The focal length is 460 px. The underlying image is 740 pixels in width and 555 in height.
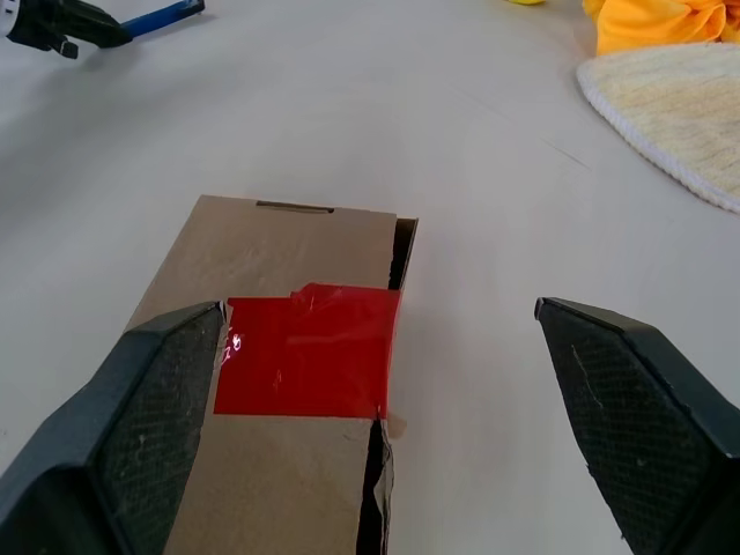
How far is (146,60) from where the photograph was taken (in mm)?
403

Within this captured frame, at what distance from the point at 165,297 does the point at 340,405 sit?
0.250ft

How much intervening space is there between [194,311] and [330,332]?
2.61 inches

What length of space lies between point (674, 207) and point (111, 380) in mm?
336

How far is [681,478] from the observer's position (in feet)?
0.197

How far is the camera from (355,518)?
0.113 m

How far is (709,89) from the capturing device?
1.151ft

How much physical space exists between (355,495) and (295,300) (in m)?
0.069

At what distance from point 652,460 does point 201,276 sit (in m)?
0.147

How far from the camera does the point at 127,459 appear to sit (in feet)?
0.198

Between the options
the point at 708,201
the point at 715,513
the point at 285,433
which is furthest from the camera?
the point at 708,201

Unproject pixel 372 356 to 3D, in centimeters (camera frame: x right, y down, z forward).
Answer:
(0.3, 2.5, 14.4)

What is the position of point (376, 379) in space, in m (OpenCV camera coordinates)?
(0.004, 0.031, 0.139)

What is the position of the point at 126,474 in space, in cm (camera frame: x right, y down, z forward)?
(-3.2, 2.6, 6.0)

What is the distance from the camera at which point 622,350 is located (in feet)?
0.233

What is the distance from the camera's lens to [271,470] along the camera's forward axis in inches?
4.72

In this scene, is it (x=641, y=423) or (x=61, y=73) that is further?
(x=61, y=73)

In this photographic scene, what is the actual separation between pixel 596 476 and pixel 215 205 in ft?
0.555

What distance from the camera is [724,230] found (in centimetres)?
28.2

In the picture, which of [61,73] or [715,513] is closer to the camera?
[715,513]

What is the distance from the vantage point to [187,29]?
0.441 m

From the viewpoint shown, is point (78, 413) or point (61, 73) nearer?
point (78, 413)

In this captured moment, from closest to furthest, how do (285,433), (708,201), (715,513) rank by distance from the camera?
(715,513) < (285,433) < (708,201)
